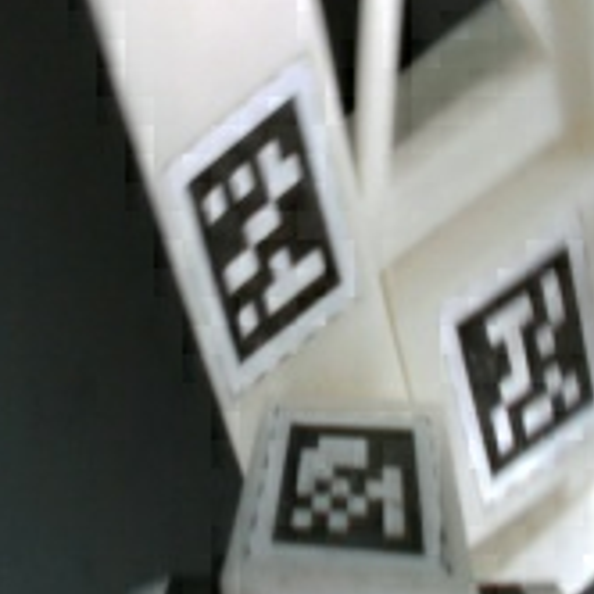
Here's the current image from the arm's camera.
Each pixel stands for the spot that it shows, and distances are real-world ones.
the spot at column 345, row 434 distance from the spot at column 488, row 295	3.7 centimetres
the spot at column 309, row 19 distance from the spot at column 538, row 144	4.5 centimetres
the spot at column 69, row 202 distance from the spot at column 33, row 227	1.4 centimetres
closer to viewer the spot at column 44, row 549 vs the spot at column 309, row 19	the spot at column 309, row 19
camera-nearest of the spot at column 538, row 144 and the spot at column 33, row 227	the spot at column 538, row 144
the spot at column 345, row 434 camera distance	8.2 centimetres
